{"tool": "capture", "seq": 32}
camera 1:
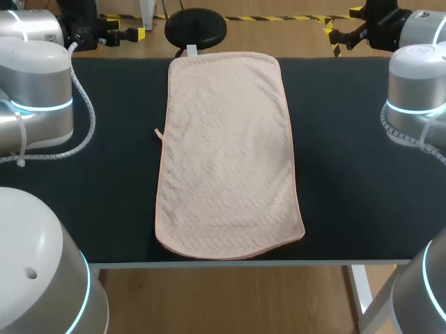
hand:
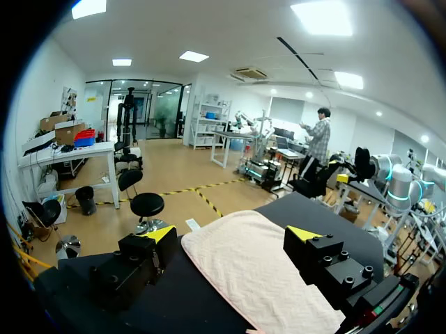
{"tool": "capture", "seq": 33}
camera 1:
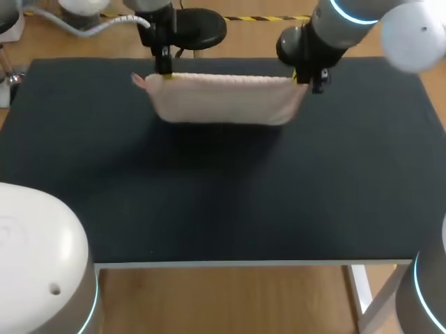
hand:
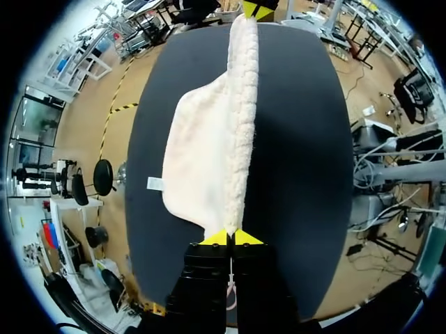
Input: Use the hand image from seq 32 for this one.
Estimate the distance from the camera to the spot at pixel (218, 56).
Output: Roughly 254 centimetres.
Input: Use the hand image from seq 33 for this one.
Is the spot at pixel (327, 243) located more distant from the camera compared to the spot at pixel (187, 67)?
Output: No.
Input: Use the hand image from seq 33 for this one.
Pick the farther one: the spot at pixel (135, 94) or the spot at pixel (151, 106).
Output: The spot at pixel (135, 94).
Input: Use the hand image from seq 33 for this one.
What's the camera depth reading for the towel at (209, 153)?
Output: Roughly 36 centimetres.
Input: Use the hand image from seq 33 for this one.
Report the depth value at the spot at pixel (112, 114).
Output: Roughly 135 centimetres.
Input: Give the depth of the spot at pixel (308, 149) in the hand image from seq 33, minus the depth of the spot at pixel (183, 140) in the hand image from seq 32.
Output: -412 centimetres.
